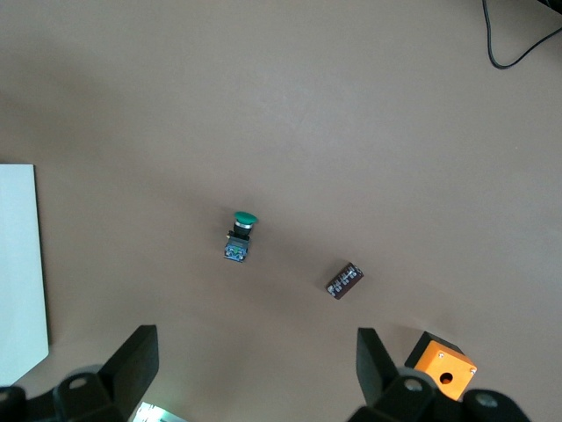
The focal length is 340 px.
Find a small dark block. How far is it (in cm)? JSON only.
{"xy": [344, 281], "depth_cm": 57.0}
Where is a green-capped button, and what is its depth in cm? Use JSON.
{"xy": [240, 236], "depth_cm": 56.5}
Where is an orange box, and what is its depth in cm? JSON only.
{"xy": [441, 373], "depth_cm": 54.9}
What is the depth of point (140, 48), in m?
0.55
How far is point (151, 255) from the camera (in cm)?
60.2
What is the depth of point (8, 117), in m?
0.57
